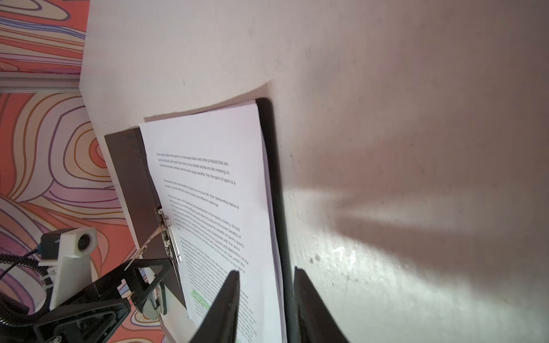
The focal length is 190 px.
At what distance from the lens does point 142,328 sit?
635 millimetres

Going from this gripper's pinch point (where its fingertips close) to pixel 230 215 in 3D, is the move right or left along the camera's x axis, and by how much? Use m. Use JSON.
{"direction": "left", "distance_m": 0.027}

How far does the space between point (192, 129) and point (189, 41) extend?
61mm

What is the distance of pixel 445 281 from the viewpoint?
0.247 ft

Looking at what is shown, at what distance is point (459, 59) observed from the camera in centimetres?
5.8

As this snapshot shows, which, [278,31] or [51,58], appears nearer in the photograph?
[278,31]

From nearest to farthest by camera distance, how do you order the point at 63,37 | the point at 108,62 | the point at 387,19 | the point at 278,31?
the point at 387,19 < the point at 278,31 < the point at 108,62 < the point at 63,37

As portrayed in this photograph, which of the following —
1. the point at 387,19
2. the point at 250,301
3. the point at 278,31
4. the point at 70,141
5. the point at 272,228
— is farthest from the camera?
the point at 70,141

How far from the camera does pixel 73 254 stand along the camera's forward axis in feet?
0.793

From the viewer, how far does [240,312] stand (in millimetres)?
195

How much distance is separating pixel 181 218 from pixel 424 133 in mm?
250

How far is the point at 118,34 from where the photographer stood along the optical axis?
0.229m

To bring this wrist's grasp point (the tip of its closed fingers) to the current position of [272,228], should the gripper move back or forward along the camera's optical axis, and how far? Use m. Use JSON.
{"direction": "forward", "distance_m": 0.036}

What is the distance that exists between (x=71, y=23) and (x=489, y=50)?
559 mm

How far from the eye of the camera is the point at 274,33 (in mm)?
96

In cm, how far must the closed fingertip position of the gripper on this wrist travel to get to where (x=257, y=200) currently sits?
5.0

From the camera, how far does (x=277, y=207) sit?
0.127 m

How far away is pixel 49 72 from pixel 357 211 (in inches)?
29.62

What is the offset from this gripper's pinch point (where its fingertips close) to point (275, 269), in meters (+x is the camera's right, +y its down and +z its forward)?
(0.010, 0.016, 0.045)

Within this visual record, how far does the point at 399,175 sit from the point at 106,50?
378 mm

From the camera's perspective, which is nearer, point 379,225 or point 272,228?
point 379,225

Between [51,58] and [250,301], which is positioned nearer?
[250,301]

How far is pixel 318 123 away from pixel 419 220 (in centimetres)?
5.6

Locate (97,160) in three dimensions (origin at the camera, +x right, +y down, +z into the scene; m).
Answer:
(-0.495, -0.030, 0.573)

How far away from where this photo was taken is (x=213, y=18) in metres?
0.120

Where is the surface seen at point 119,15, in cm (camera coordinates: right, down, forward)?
(-16.1, -16.3, 21.5)

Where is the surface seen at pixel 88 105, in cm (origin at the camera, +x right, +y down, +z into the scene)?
(-42.8, -15.1, 47.1)
